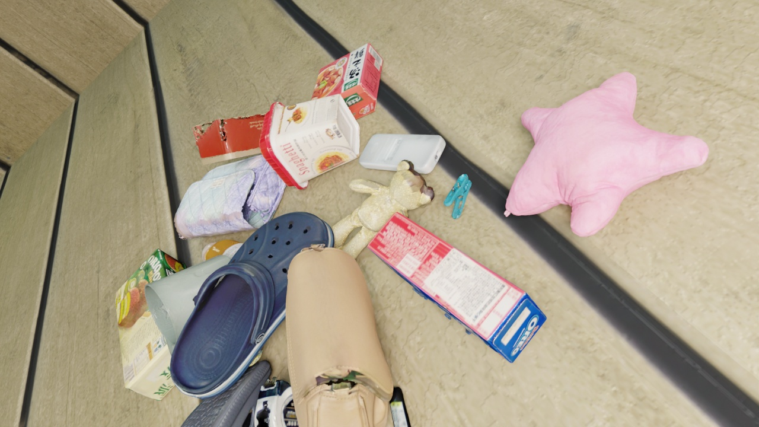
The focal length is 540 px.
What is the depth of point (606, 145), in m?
0.497
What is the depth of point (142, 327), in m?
0.821
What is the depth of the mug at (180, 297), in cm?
70.8
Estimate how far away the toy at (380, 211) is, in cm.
67.9
